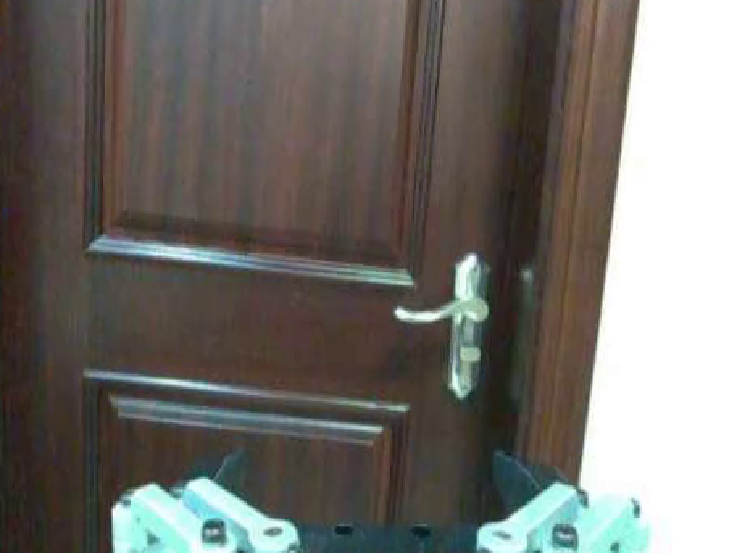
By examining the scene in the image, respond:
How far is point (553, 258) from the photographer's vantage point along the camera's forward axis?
1.946 ft

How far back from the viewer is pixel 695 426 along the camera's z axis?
0.64m

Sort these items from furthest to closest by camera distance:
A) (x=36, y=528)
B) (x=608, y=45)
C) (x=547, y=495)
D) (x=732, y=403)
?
(x=36, y=528)
(x=732, y=403)
(x=608, y=45)
(x=547, y=495)

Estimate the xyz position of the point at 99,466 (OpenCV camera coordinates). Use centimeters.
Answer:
(-37.1, 19.6, 69.9)

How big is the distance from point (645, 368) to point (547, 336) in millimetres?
131

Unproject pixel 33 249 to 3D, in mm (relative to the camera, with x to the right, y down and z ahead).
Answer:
(-440, -27, 667)

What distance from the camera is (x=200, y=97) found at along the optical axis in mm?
663

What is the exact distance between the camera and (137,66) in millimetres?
656

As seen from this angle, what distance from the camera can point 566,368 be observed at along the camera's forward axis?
0.60 m

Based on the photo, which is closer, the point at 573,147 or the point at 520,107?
the point at 573,147

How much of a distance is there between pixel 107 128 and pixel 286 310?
0.29 meters

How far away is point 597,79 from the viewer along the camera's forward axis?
1.887 ft

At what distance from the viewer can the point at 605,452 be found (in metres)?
0.63

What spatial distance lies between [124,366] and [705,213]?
727 millimetres

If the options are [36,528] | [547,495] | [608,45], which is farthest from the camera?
[36,528]

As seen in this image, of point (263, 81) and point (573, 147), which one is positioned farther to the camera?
point (263, 81)

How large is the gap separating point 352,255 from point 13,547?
564mm

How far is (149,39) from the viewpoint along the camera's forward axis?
654mm

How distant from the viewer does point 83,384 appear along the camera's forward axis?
687 mm

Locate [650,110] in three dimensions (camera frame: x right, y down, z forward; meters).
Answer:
(0.312, -0.138, 0.602)

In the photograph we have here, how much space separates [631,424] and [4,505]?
0.82 m

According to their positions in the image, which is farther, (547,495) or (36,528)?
(36,528)

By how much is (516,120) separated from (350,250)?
0.24 metres
